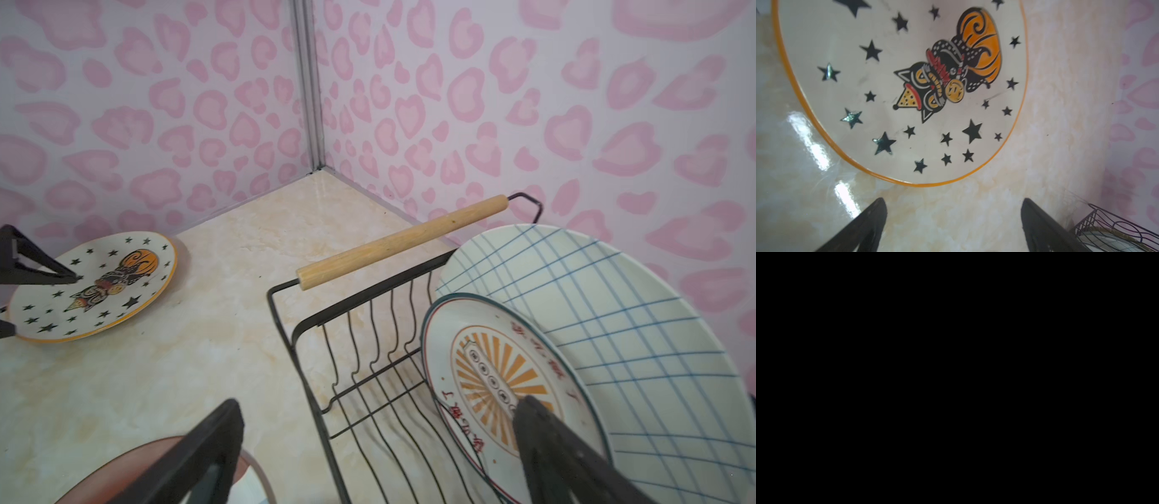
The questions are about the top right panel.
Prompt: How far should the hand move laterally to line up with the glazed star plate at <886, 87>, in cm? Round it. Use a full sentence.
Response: The arm's lateral step to align the jaws with the glazed star plate at <886, 87> is 6 cm left.

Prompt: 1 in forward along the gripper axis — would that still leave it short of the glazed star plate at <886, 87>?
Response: Yep.

